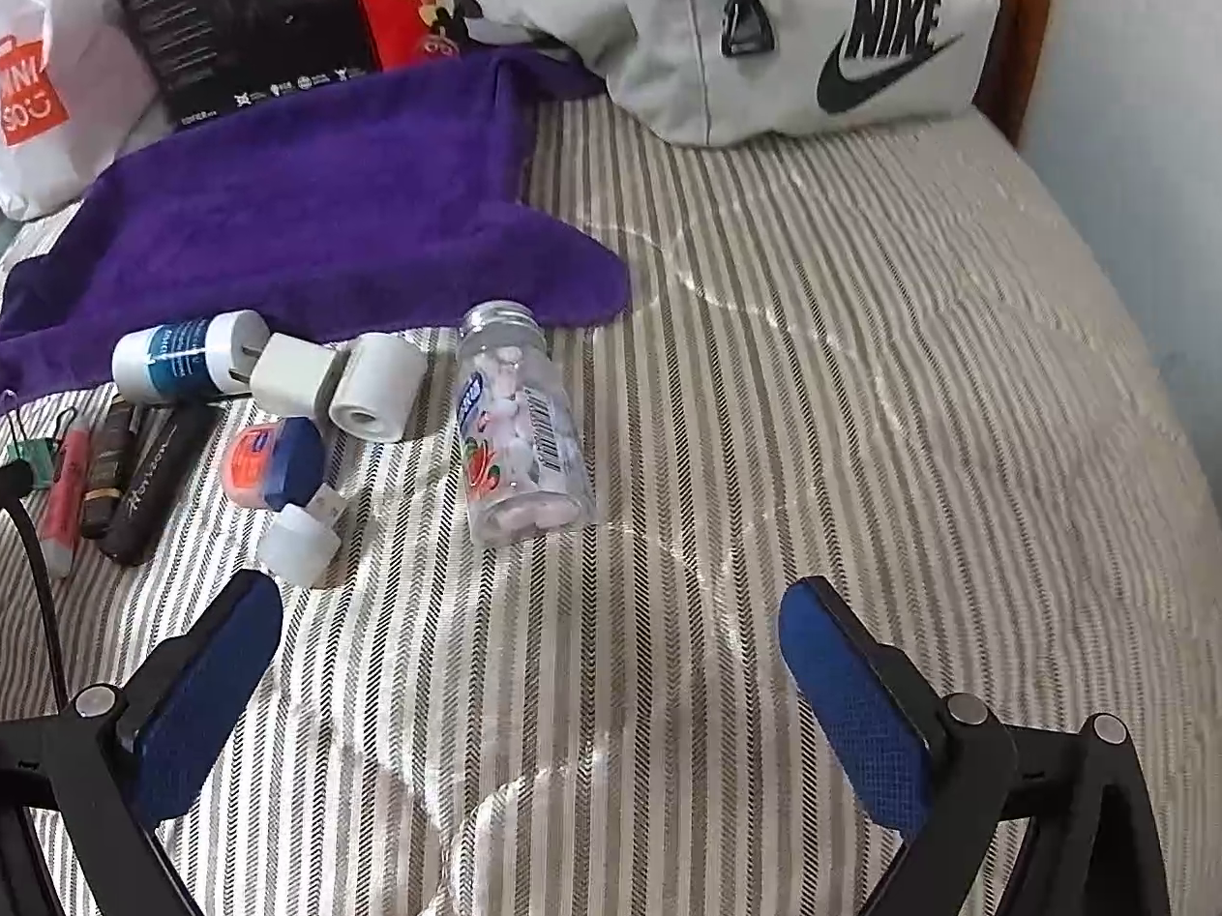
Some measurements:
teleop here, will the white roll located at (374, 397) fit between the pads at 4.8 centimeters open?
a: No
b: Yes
b
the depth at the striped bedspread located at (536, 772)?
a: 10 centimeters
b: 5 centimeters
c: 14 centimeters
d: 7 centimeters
c
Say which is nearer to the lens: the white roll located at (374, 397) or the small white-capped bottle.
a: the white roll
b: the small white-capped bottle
b
